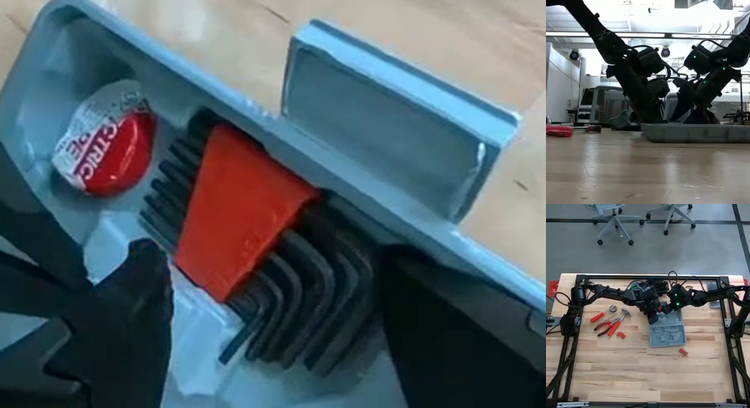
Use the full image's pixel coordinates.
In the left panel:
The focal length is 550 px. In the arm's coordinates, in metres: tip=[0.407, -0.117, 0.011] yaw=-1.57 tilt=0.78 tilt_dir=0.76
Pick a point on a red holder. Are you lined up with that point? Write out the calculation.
Red holder: at (237, 216)
Where the gripper would land if lowered vertically: (301, 270)
Offset right in the picture ≈ -0.014 m
Offset up in the picture ≈ 0.012 m
Picture right, in the arm's axes = (cos(yaw), sin(yaw)) = (cos(-1.57), sin(-1.57)) = (0.001, -1.000)
Picture up, in the arm's axes = (-sin(yaw), cos(yaw)) = (1.000, 0.001)
Move = offset right × picture right + offset up × picture up = -0.014 × (0.001, -1.000) + 0.012 × (1.000, 0.001) = (0.012, 0.014) m
New position = tip + move = (0.407, -0.117) + (0.012, 0.014) = (0.419, -0.103) m
Distance to move = √(0.012² + 0.014²) = 0.018 m
Lined up (within 0.02 m)? 0.018 < 0.02, so yes
